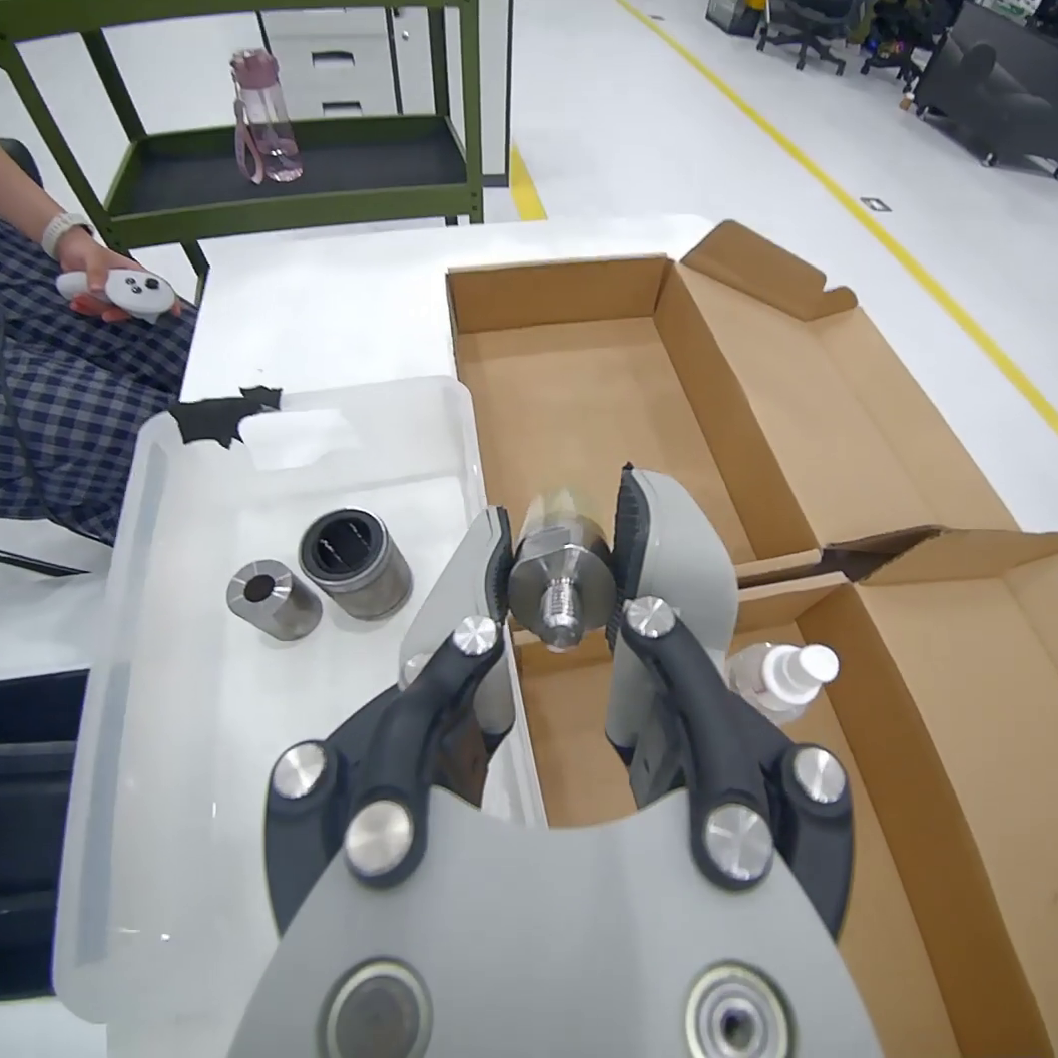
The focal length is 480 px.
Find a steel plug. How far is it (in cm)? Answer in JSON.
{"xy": [271, 600], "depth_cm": 28.2}
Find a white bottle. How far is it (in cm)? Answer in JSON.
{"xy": [784, 679], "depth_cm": 20.4}
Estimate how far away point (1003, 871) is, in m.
0.222
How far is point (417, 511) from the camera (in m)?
0.374
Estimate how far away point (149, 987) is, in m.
0.217
